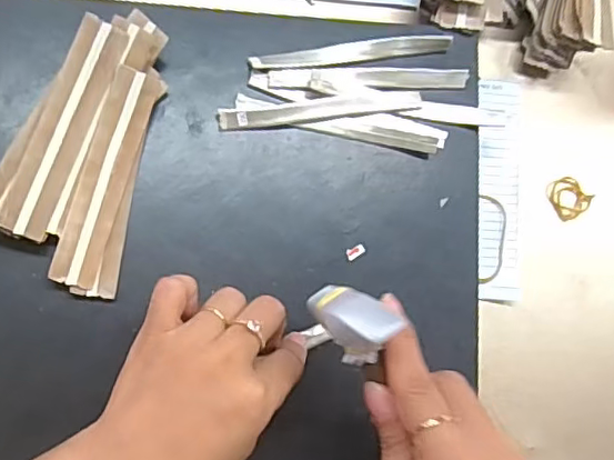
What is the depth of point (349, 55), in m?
0.373
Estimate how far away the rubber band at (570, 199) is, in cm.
41.4
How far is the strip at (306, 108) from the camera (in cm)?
36.9
